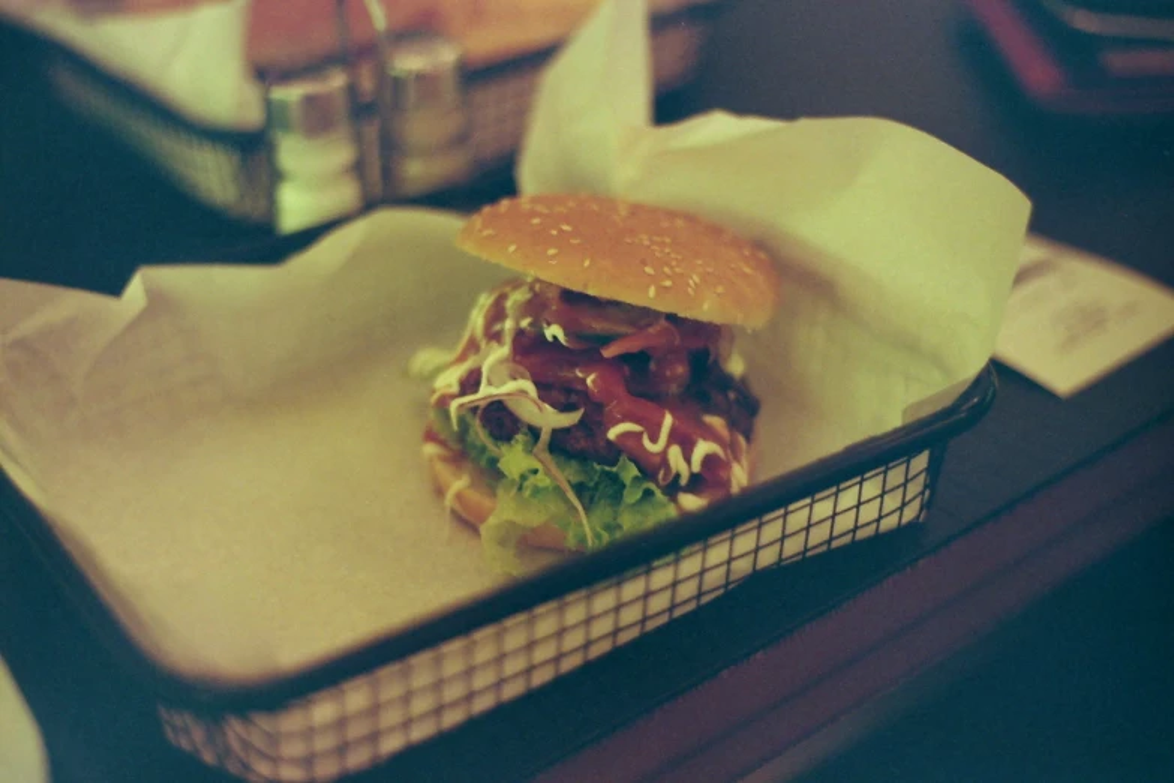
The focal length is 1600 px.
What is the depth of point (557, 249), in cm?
57.5
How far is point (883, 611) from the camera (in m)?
0.554
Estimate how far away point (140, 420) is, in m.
0.617
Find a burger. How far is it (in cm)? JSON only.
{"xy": [597, 374], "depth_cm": 59.2}
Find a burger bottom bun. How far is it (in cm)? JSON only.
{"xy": [485, 498], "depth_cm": 58.8}
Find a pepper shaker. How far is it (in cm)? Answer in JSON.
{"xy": [425, 116], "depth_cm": 68.3}
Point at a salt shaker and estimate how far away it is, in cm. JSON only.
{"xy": [314, 150], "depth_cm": 65.8}
